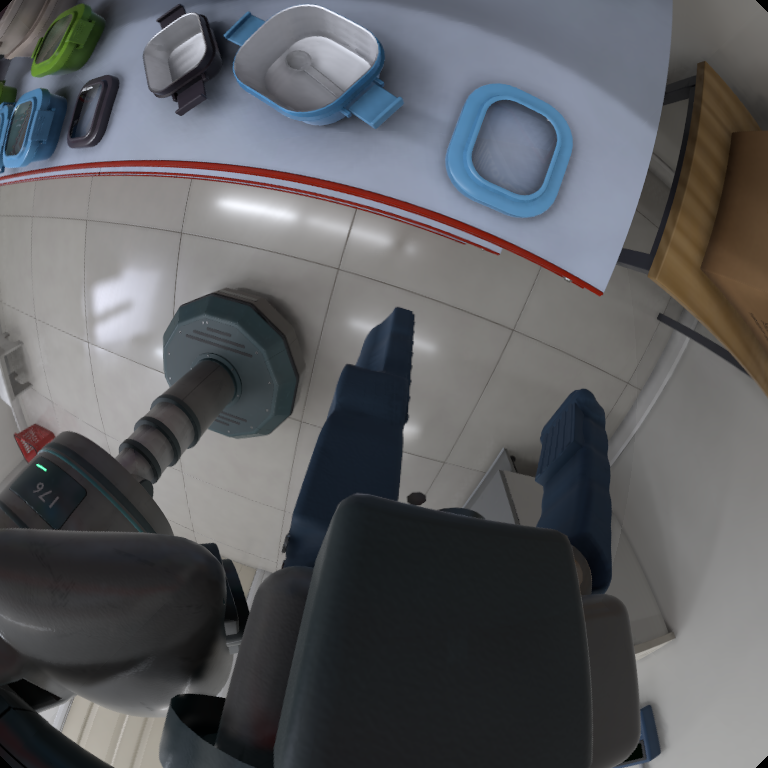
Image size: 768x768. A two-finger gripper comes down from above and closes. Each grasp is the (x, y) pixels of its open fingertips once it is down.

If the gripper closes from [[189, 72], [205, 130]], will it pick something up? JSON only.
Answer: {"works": true}

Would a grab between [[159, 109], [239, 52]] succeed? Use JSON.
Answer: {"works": true}

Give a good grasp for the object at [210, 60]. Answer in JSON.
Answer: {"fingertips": [[159, 105], [229, 25]]}

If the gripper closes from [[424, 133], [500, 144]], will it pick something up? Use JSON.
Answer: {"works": true}

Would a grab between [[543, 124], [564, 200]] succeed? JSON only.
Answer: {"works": false, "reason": "finger_hits_object"}

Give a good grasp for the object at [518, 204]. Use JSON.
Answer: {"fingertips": [[440, 121], [491, 140]]}

